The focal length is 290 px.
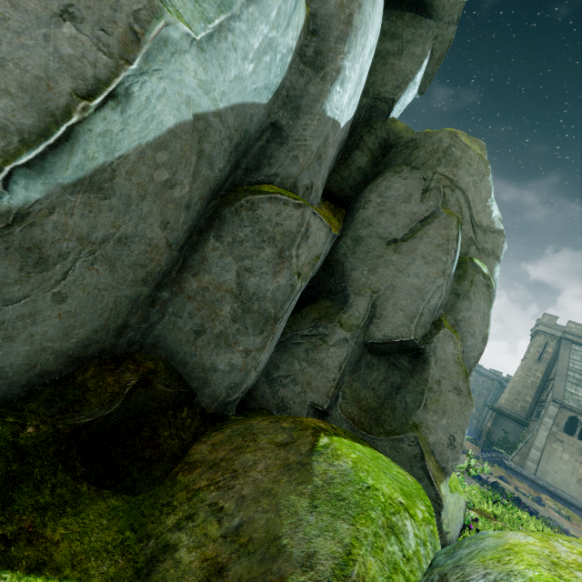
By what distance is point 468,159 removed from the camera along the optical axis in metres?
6.67

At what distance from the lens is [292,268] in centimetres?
450

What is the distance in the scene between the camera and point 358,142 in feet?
26.1

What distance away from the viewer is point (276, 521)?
2.53 meters

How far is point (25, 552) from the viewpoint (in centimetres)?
205

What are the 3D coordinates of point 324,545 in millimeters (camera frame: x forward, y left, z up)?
(2258, -258, -1972)

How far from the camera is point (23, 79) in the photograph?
6.64 ft

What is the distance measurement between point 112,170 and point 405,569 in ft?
13.2

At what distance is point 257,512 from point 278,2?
17.9ft

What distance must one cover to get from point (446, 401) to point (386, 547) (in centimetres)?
365

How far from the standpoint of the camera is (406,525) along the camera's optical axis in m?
2.48

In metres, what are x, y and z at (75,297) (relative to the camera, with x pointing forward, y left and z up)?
(2.92, 2.16, -0.07)

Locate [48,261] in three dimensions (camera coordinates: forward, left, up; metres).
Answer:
(2.55, 2.13, 0.26)

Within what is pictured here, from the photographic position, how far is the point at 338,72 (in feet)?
15.6

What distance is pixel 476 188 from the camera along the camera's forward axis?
6.80 m

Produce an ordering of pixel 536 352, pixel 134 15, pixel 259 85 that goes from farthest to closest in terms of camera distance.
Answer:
pixel 536 352 > pixel 259 85 > pixel 134 15

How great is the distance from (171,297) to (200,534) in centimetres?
265

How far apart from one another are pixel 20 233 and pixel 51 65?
124 centimetres

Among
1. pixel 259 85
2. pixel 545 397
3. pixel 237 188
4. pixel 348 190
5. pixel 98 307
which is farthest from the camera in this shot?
pixel 545 397

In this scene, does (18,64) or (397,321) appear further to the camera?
(397,321)

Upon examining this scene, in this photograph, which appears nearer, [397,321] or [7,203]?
[7,203]

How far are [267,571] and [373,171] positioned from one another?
836 cm
